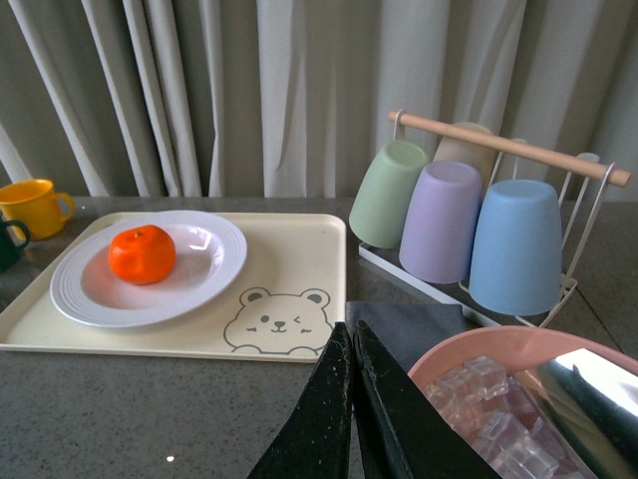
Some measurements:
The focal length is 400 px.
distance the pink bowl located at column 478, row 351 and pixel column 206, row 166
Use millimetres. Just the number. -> 529
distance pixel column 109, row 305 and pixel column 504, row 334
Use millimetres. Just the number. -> 397
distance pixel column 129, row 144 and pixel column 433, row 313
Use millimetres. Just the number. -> 526
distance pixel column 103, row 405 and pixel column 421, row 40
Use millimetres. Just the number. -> 531
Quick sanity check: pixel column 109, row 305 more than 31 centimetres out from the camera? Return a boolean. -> true
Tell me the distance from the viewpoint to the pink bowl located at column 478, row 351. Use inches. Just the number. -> 11.2
